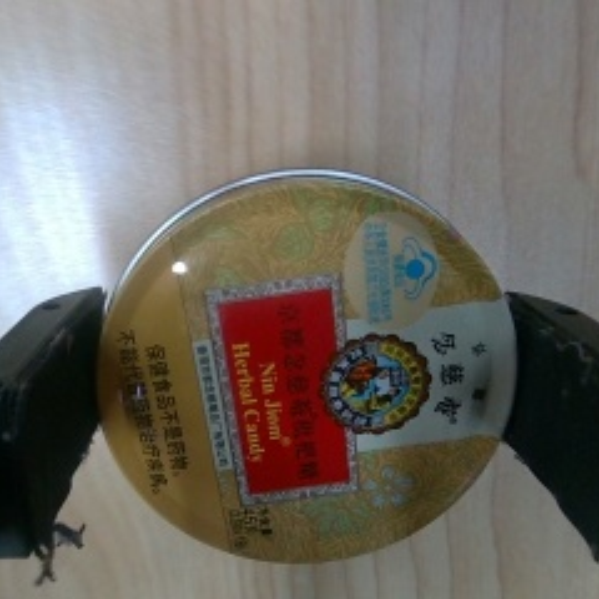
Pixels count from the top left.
For the round tin, the width is 2.5 in.
